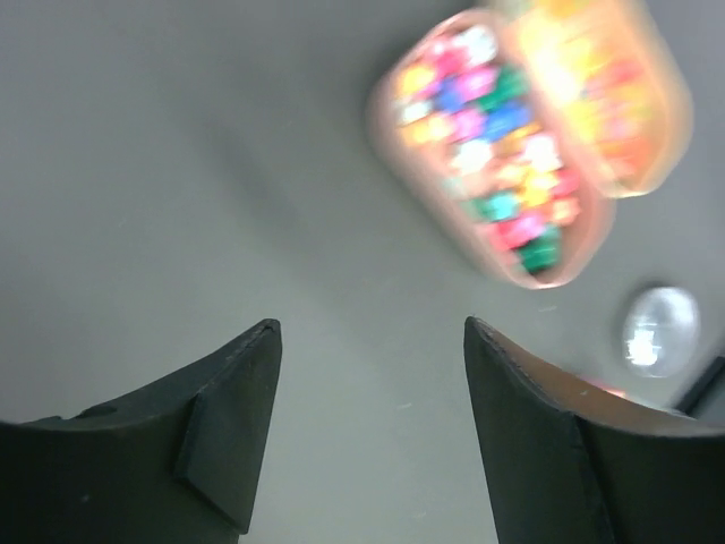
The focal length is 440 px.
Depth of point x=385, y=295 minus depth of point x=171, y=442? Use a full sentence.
Taking point x=171, y=442 as the reference, point x=385, y=295 is farther away by 9.7 inches.
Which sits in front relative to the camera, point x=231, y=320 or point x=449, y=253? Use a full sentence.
Weighing point x=231, y=320 against point x=449, y=253 for camera distance, the nearer is point x=231, y=320.
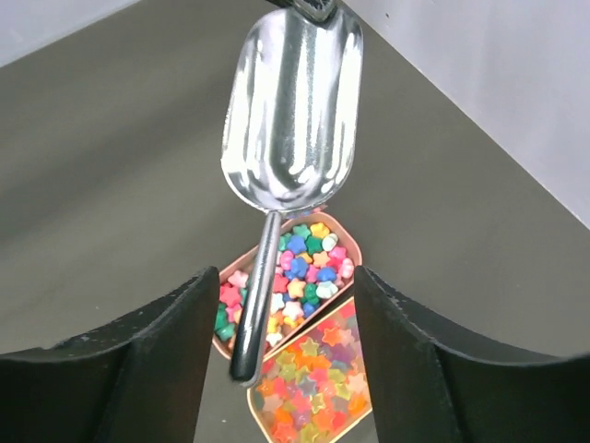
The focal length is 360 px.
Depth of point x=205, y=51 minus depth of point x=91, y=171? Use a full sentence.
Taking point x=91, y=171 as the reference, point x=205, y=51 is farther away by 3.0 inches.
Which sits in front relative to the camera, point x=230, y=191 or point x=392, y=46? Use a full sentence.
Weighing point x=230, y=191 against point x=392, y=46 for camera distance, the nearer is point x=230, y=191.
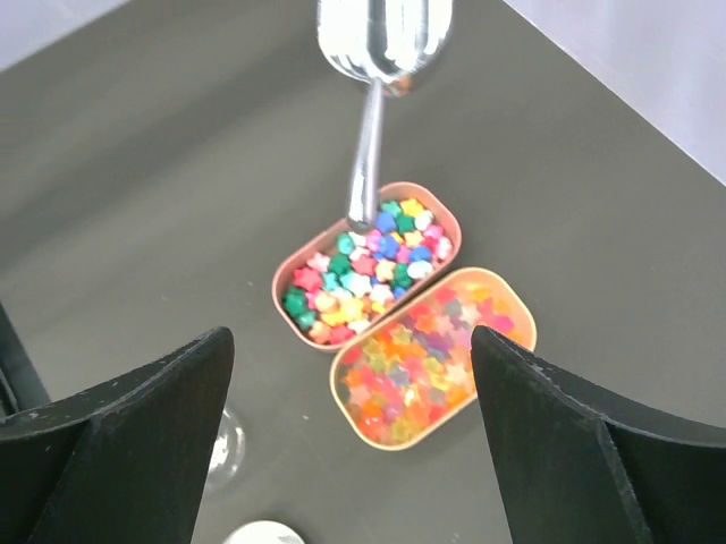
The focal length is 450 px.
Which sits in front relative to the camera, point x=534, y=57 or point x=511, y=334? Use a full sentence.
Weighing point x=534, y=57 against point x=511, y=334 for camera distance, the nearer is point x=511, y=334.
